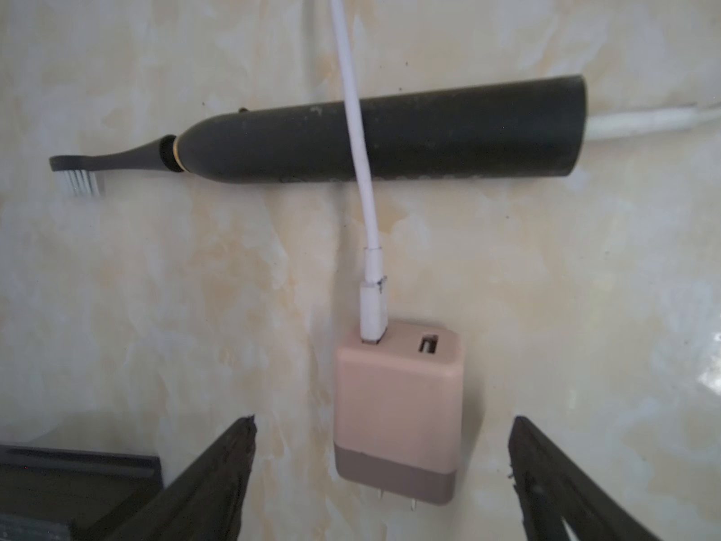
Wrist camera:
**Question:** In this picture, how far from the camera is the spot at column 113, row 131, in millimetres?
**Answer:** 155 millimetres

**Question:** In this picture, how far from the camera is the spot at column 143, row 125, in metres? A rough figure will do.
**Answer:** 0.15 metres

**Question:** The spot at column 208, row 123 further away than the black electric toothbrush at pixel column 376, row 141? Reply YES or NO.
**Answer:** YES

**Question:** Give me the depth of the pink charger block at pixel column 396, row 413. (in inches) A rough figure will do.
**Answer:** 4 inches

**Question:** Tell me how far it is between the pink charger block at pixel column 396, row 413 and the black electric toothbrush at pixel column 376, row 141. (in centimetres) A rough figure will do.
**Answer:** 8 centimetres

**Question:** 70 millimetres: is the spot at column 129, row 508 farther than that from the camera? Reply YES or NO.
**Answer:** YES

